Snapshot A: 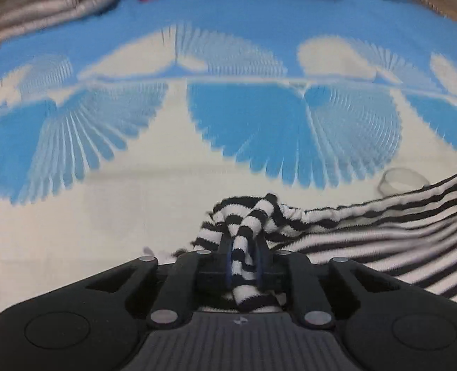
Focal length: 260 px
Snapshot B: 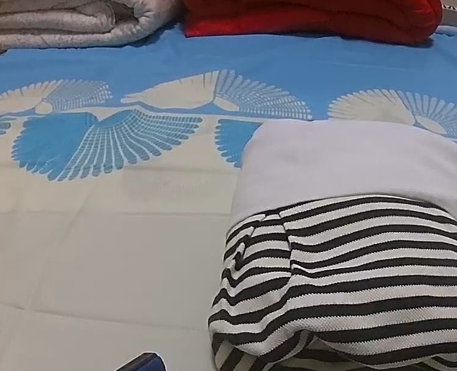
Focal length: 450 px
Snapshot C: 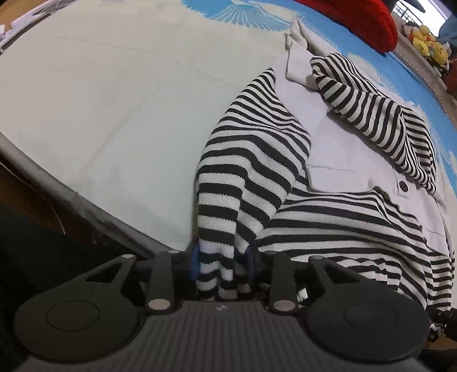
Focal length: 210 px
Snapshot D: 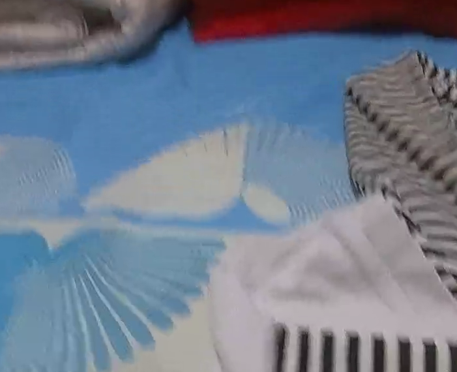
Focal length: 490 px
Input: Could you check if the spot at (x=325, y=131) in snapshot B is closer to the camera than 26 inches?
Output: yes
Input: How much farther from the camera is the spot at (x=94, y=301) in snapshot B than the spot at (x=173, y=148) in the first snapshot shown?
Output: 5.4 inches
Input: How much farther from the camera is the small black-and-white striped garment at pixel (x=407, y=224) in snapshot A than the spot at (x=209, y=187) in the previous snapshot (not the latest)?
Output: 1.1 inches
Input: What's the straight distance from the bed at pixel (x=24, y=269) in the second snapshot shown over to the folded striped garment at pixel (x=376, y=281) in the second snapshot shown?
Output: 12.7 inches
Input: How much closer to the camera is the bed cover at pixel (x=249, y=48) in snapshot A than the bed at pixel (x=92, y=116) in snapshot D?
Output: 8.8 inches
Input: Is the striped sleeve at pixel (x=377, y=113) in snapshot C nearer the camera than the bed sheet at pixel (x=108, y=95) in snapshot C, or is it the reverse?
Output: the bed sheet
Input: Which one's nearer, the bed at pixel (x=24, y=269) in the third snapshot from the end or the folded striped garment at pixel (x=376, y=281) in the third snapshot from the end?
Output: the folded striped garment
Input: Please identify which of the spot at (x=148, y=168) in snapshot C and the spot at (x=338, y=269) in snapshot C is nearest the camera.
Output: the spot at (x=338, y=269) in snapshot C
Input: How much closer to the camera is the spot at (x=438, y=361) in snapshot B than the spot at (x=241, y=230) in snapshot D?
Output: 4.9 inches
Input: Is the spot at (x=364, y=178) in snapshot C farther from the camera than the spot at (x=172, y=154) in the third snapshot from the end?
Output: no
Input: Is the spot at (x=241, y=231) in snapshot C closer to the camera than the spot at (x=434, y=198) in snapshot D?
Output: yes
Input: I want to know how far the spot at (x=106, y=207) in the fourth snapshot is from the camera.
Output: 16.7 inches
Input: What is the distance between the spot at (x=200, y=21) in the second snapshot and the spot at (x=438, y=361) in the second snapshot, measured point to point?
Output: 34.6 inches
